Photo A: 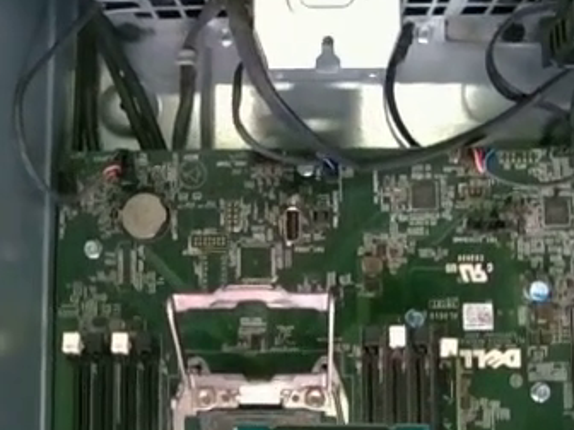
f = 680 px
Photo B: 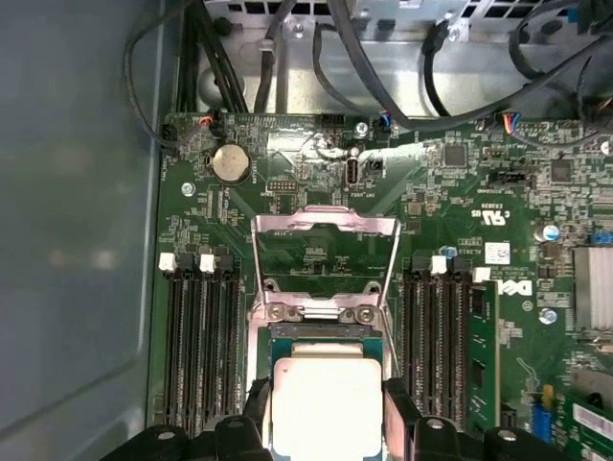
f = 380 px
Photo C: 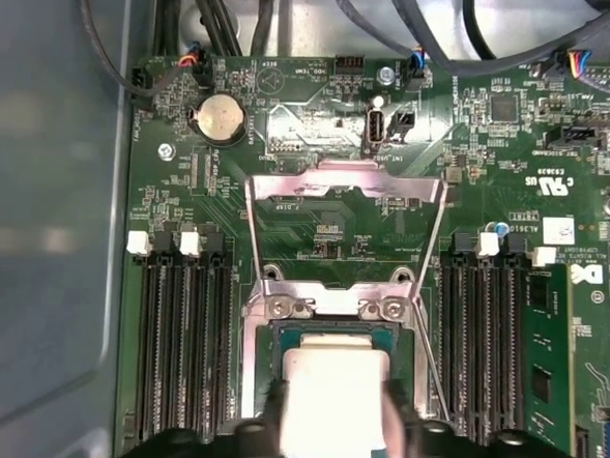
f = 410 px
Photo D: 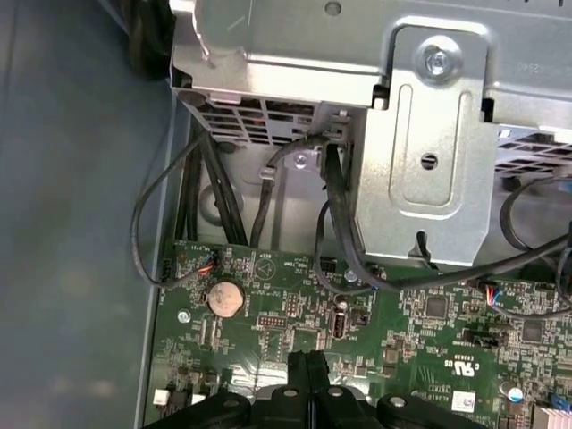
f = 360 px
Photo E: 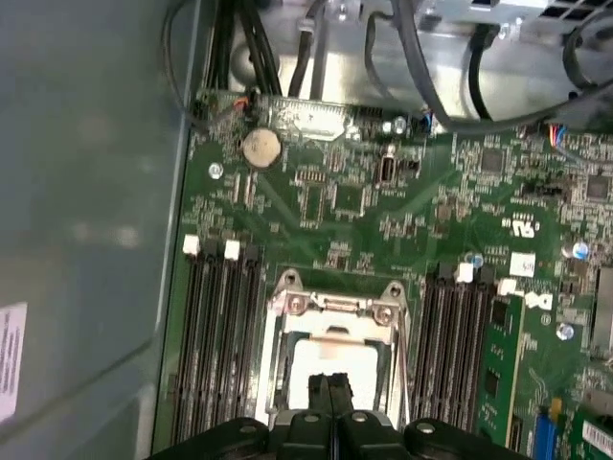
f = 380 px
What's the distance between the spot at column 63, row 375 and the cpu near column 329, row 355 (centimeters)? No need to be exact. Estimated: 12 centimetres.
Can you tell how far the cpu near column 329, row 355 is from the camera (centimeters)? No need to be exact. Approximately 19 centimetres.
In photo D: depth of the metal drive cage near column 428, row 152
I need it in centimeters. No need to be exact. Maybe 13 centimetres.
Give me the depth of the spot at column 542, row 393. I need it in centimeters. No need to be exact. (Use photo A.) Close to 29 centimetres.
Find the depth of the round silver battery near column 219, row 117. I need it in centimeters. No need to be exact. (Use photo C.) 17 centimetres or so.
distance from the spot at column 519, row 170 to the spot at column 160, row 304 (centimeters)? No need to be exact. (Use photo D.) roughly 22 centimetres
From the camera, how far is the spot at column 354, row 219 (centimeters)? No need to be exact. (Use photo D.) It's 13 centimetres away.
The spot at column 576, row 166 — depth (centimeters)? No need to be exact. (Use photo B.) 21 centimetres from the camera.
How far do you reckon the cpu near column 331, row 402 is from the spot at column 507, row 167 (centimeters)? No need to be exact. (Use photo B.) Estimated: 16 centimetres.
